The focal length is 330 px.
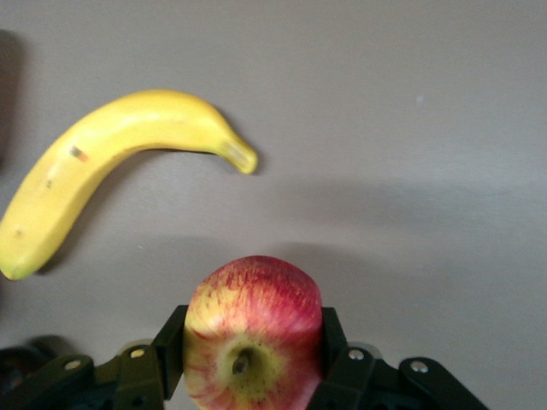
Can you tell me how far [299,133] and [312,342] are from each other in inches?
6.05

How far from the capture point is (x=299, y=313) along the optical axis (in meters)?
0.133

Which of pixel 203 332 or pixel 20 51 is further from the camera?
pixel 20 51

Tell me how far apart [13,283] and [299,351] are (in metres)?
0.239

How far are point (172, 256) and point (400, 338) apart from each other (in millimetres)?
184

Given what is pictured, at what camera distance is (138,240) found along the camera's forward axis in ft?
0.808

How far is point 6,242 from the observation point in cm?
21.2

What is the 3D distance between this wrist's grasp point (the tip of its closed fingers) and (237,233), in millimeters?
94

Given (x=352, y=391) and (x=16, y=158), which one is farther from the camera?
(x=16, y=158)

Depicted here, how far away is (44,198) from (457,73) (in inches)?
11.59

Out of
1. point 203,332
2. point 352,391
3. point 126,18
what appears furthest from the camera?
point 126,18

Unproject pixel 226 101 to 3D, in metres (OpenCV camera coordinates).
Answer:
(-0.036, -0.078, 0.240)

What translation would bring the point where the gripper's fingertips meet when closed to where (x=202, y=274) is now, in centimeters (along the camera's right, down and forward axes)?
(-4.5, -1.3, 8.4)

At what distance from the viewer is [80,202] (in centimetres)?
22.3

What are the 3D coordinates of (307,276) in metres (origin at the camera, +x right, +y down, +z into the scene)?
(0.015, 0.032, 0.156)

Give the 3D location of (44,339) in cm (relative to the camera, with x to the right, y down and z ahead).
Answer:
(-17.7, 10.0, 25.1)

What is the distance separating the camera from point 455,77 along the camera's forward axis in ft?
0.782

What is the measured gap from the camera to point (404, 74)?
0.781 ft

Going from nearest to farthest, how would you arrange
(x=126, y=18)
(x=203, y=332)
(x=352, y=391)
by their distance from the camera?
(x=352, y=391) → (x=203, y=332) → (x=126, y=18)

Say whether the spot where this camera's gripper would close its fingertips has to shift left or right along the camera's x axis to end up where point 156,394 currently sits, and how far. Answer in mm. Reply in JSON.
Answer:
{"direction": "left", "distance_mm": 21}

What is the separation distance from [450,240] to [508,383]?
0.398 ft

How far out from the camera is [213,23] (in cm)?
23.6

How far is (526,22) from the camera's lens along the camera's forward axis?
23.6 centimetres

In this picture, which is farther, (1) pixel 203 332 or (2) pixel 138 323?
(2) pixel 138 323

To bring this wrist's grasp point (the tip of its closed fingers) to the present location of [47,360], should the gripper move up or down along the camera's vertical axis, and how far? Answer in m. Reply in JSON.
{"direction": "down", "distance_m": 0.045}

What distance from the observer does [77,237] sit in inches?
9.70

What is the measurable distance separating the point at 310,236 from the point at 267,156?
6.6 centimetres
